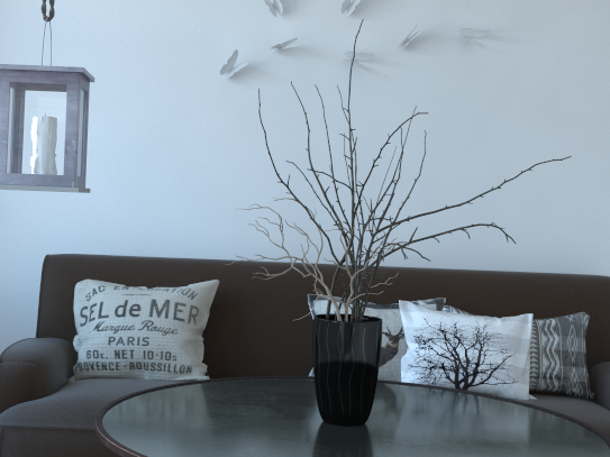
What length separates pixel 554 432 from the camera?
2.62 meters

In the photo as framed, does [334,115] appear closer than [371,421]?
No

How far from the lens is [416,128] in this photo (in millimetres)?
3883

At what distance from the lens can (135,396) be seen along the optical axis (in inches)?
110

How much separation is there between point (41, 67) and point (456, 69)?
1899mm

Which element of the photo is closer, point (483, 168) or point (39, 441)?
point (39, 441)

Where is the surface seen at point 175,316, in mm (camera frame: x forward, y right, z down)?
(3423, -445, 301)

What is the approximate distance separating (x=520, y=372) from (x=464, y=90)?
115 centimetres

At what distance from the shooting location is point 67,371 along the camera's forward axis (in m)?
3.40

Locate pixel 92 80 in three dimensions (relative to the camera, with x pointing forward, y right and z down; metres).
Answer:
(2.66, -0.58, -0.40)

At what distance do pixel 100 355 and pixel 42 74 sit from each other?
1.20 metres

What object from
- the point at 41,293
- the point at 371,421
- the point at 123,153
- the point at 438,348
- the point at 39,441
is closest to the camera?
the point at 371,421

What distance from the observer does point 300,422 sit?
8.47 ft

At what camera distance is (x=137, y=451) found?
7.24 feet

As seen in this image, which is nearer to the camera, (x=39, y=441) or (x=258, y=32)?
(x=39, y=441)

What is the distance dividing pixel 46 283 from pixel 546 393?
6.04ft

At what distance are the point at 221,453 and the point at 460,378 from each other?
1272 millimetres

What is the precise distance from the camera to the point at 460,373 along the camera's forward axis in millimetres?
3306

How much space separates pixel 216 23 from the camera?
12.6 feet

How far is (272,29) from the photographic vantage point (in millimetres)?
3855

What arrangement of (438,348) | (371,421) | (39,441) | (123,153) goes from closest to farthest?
(371,421) < (39,441) < (438,348) < (123,153)

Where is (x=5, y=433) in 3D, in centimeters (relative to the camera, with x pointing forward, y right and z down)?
(294, -89, 61)

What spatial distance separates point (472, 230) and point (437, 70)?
0.64 m
